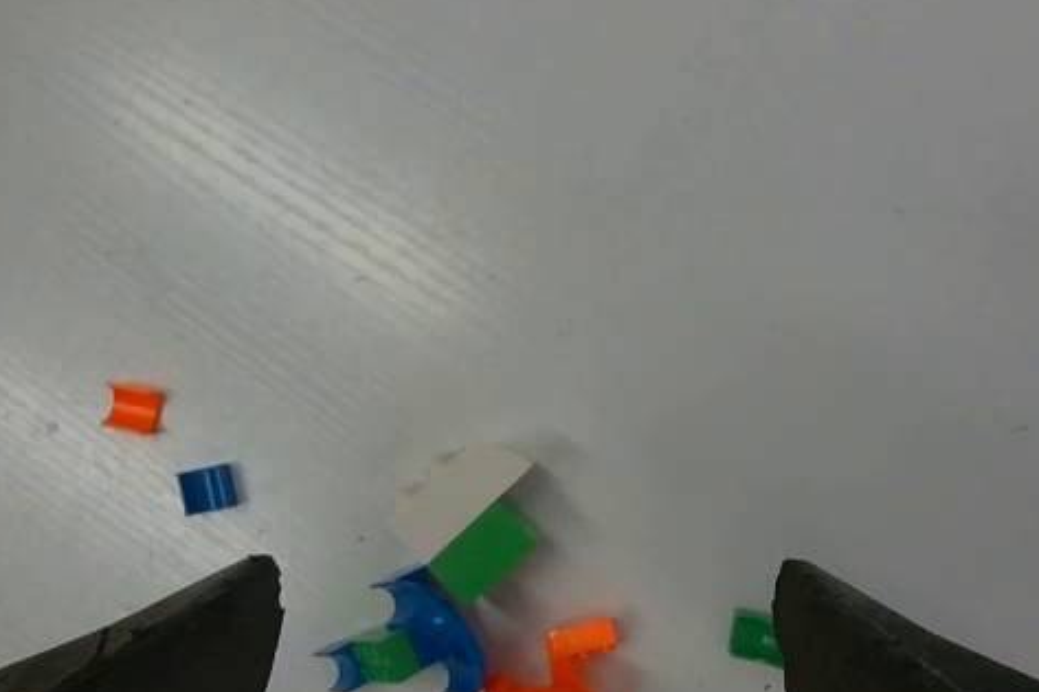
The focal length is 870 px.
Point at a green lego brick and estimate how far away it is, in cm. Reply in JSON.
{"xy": [495, 543], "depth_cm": 27.6}
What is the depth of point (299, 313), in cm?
30.4
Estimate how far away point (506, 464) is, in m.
0.275
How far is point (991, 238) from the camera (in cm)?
29.7
